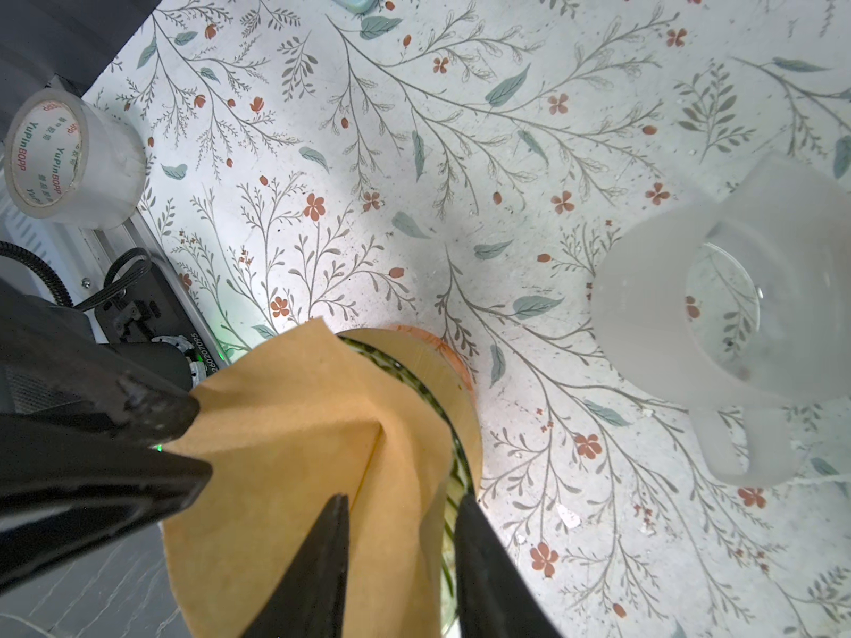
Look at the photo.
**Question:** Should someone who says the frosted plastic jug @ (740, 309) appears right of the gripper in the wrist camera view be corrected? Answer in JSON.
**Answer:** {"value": "no"}

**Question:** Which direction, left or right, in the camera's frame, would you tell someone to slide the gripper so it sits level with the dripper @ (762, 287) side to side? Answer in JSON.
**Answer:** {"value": "right"}

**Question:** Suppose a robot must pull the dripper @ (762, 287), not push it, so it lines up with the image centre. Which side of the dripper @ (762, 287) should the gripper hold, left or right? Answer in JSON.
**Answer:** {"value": "left"}

